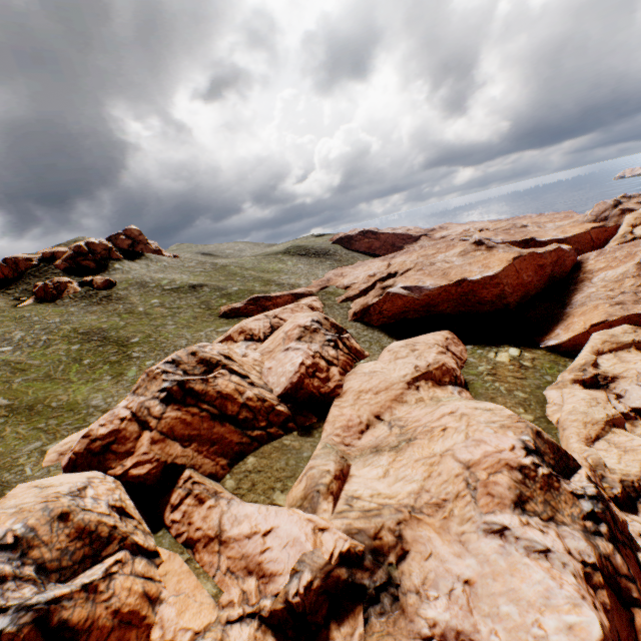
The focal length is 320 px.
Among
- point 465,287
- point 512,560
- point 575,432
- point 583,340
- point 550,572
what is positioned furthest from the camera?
point 465,287

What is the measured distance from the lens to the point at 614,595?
14.5 meters

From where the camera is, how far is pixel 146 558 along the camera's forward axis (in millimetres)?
18516

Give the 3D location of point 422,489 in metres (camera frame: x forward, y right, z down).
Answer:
(20.58, 6.53, 10.84)

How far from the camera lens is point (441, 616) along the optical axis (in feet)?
50.2

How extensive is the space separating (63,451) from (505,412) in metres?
35.3

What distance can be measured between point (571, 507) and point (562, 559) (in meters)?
3.34

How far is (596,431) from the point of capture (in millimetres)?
26359

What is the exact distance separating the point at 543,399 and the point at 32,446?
48031 mm

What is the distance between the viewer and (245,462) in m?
26.3

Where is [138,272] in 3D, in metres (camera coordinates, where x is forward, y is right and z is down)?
(67.06, -38.04, -9.95)

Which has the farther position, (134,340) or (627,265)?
(627,265)

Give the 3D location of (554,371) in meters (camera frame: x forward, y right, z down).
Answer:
(37.47, 27.34, 5.91)

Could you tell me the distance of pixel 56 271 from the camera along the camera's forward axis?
61.8m

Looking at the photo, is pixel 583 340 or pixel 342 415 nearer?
pixel 342 415

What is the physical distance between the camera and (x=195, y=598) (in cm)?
1762

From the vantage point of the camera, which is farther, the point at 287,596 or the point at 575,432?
the point at 575,432

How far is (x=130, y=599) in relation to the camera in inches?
639

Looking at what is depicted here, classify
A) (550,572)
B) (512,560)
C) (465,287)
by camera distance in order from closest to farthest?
(550,572)
(512,560)
(465,287)

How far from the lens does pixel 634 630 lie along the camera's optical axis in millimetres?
14039

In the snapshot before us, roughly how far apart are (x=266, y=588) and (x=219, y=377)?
16775mm

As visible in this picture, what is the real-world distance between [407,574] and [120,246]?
8249 cm

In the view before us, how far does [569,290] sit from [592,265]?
848cm
